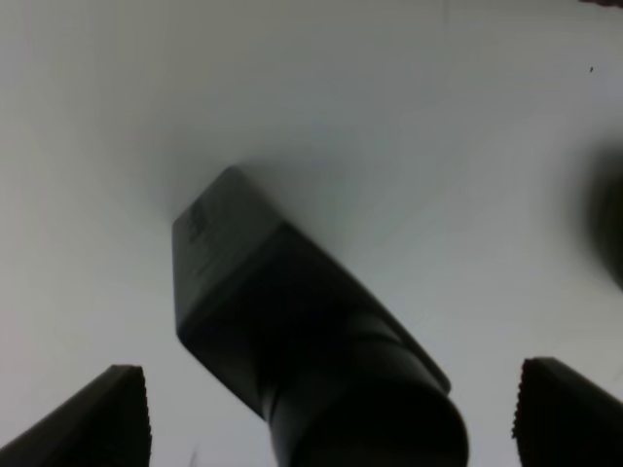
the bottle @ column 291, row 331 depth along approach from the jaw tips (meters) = 0.006
